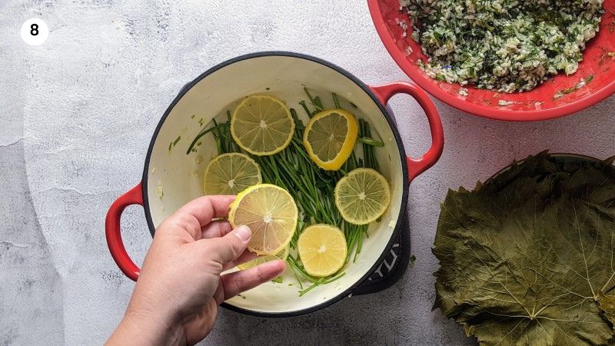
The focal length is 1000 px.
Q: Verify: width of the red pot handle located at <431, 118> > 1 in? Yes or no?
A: Yes
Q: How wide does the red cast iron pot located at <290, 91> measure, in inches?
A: 9.0
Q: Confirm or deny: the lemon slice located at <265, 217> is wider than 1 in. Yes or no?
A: Yes
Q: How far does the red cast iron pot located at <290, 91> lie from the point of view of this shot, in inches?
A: 36.1
